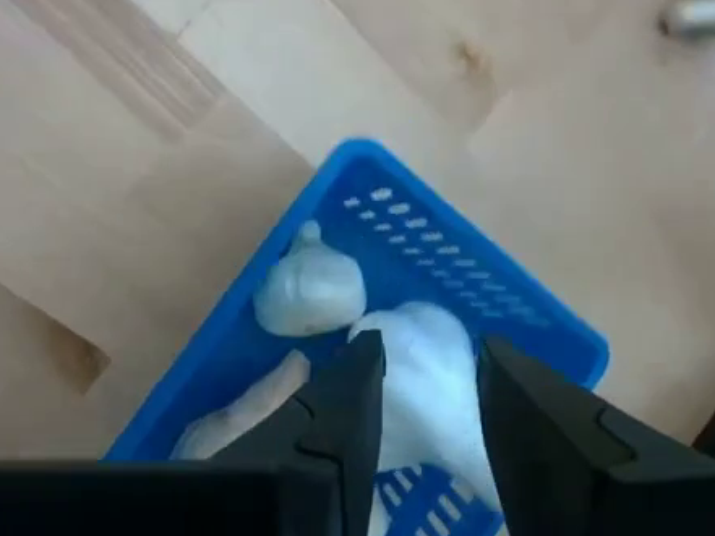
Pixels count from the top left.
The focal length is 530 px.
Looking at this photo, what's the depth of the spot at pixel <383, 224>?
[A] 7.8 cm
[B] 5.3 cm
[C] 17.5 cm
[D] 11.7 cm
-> C
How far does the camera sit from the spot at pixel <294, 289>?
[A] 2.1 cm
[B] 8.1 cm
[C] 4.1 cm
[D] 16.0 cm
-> D
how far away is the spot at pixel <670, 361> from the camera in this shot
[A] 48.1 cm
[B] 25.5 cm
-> B
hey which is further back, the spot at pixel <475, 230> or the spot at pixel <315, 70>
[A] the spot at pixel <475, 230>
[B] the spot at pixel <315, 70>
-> B
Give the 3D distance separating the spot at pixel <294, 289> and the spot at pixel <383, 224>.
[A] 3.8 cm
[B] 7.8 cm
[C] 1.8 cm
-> A
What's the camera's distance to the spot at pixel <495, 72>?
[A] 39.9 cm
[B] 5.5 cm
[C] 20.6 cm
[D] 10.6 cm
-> C
